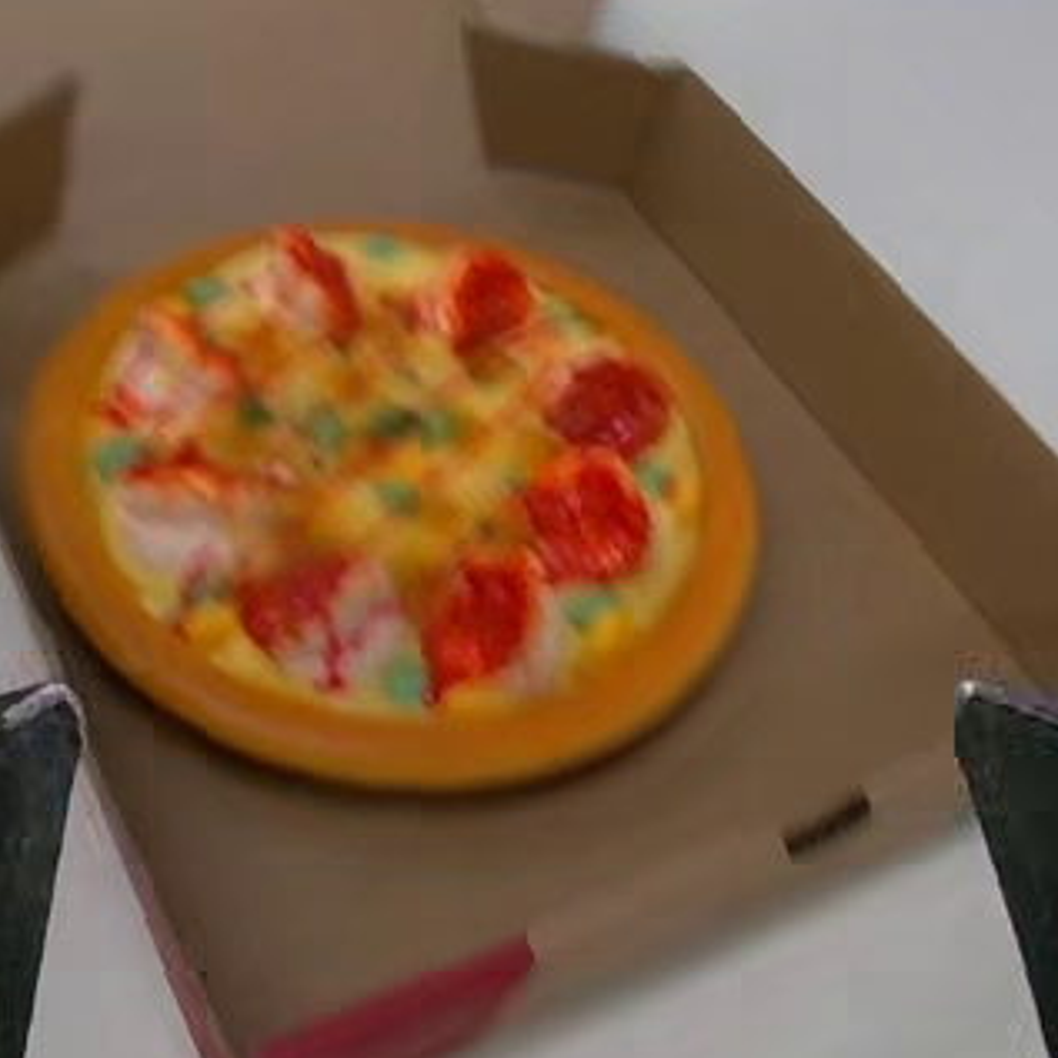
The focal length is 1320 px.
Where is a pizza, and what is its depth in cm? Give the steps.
Position in the image: (378, 478)
Opposite edges: (31, 505), (749, 505)
Size in the image = 749 − 31 = 718 px
Physical size ≈ 16.0 cm
Distance from the camera = focal length × physical size / size in the image = 1320 × 16.0 / 718 = 29.4 cm
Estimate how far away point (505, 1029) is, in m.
0.24
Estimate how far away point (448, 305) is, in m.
0.32
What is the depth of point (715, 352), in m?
0.36
